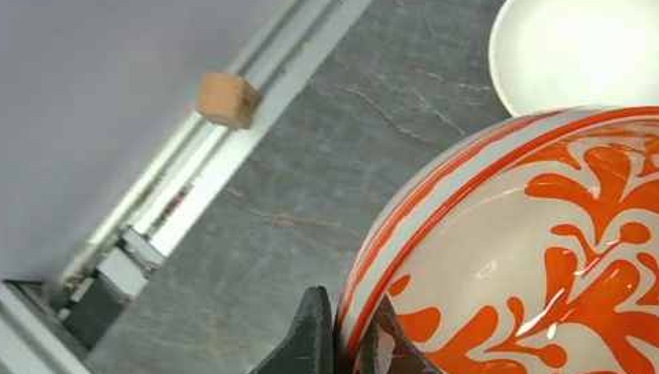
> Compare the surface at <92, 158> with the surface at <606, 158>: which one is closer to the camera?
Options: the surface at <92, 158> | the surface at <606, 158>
the surface at <606, 158>
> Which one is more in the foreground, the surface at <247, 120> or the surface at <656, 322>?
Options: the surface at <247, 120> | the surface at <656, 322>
the surface at <656, 322>
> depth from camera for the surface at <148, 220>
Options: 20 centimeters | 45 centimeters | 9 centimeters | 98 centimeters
45 centimeters
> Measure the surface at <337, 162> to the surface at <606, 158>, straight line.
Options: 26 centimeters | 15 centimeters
26 centimeters
